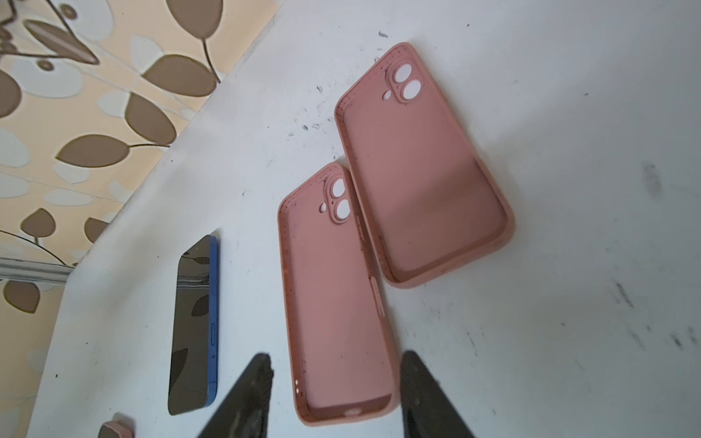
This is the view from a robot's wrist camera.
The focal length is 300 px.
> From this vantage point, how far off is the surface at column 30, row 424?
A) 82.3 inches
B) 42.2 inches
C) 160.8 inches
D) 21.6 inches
D
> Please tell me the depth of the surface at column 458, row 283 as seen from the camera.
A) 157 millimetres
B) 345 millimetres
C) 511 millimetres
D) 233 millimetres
A
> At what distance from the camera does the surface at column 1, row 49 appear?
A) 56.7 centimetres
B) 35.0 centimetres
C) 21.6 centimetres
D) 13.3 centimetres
B
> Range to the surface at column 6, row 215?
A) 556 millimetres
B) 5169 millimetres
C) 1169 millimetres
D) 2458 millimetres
A
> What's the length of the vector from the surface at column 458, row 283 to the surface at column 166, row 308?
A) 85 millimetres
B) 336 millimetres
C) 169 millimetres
B
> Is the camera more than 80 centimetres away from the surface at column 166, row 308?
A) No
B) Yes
A
